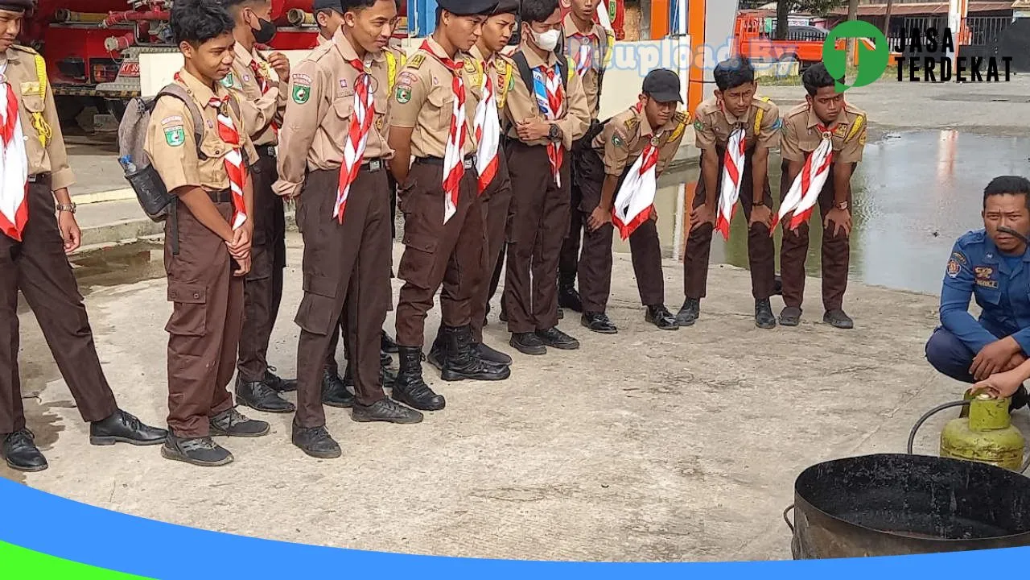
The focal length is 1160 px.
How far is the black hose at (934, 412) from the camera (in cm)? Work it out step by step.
Edges: (906, 452), (966, 399)
Physical span: about 24.4 cm
Apparent span = sqrt((966 - 906)^2 + (452 - 399)^2) = 80 px
Distance = focal length * physical span / apparent span = 1160 * 24.4 / 80 = 353.8 cm
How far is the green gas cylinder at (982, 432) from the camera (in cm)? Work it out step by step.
Edges: (939, 441), (1025, 441)
Physical span: about 27.4 cm
Apparent span = 1025 - 939 = 86 px
Distance = focal length * physical span / apparent span = 1160 * 27.4 / 86 = 369.6 cm
